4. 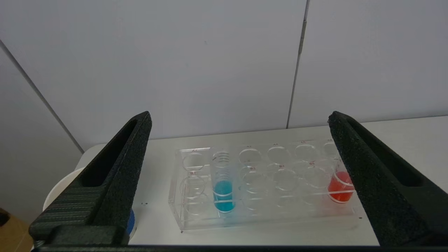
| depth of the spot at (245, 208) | 314 mm. |
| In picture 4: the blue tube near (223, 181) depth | 298 mm. |
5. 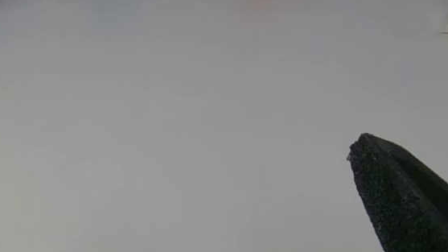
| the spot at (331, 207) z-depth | 308 mm. |
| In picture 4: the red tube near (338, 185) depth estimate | 280 mm. |
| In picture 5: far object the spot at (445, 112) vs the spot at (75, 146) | The spot at (445, 112). |
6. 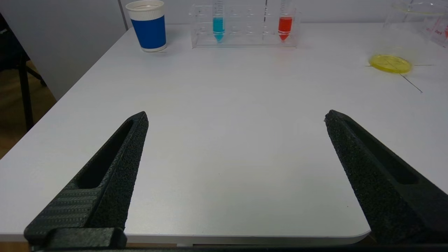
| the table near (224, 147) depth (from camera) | 288 mm. |
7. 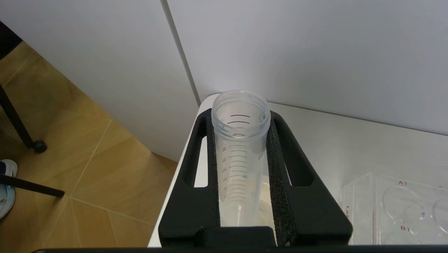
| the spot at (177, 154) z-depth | 1004 mm. |
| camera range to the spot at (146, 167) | 1186 mm. |
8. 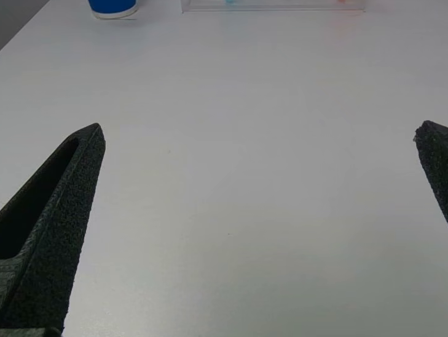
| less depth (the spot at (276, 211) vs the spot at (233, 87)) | The spot at (276, 211). |
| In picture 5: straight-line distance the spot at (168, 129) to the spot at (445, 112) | 192 mm. |
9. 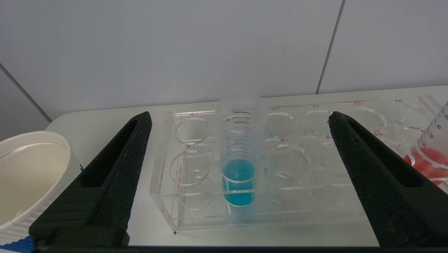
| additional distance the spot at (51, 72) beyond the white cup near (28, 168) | 99 mm. |
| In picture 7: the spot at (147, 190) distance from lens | 1128 mm. |
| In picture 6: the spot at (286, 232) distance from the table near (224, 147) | 121 mm. |
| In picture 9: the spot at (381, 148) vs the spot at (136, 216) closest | The spot at (381, 148). |
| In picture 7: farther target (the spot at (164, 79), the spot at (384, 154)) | The spot at (164, 79). |
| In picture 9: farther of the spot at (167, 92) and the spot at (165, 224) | The spot at (167, 92). |
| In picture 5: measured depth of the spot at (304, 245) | 283 mm. |
